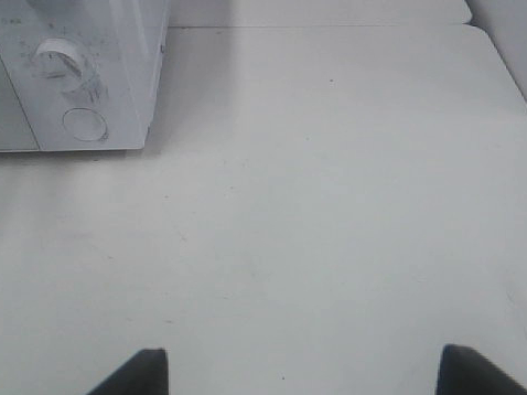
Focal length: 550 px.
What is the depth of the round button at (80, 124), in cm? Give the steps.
Actual size ~ 3.6 cm
Edge pixels: (63, 124), (106, 124)
Size in pixels = 106 - 63 = 43 px
Distance from the camera = focal length * actual size / size in pixels = 550 * 3.6 / 43 = 46.0 cm
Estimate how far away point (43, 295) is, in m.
0.424
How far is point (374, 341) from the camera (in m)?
0.405
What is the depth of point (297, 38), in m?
0.673
